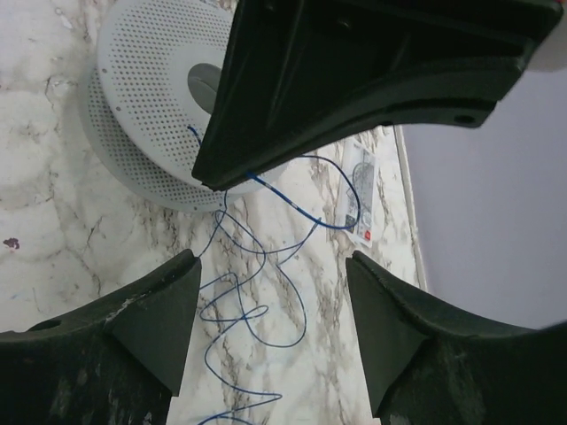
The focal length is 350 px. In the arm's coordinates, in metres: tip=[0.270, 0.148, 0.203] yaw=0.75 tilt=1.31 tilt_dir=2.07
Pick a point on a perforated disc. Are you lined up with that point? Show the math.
Perforated disc: at (119, 154)
Going straight down, the gripper lands at: (122, 298)
Gap right in the picture ≈ -0.022 m
Gap up in the picture ≈ 0.123 m
Picture right, in the arm's axes = (cos(yaw), sin(yaw)) = (cos(0.75), sin(0.75)) = (0.732, 0.682)
Picture up, in the arm's axes = (-sin(yaw), cos(yaw)) = (-0.682, 0.732)
Move = gap right × picture right + gap up × picture up = -0.022 × (0.732, 0.682) + 0.123 × (-0.682, 0.732) = (-0.100, 0.075) m
Target = tip + move = (0.270, 0.148) + (-0.100, 0.075) = (0.170, 0.223) m
Distance to move = √((-0.100)² + 0.075²) = 0.125 m
Lined up (within 0.02 m)? 0.125 ≥ 0.02, so no
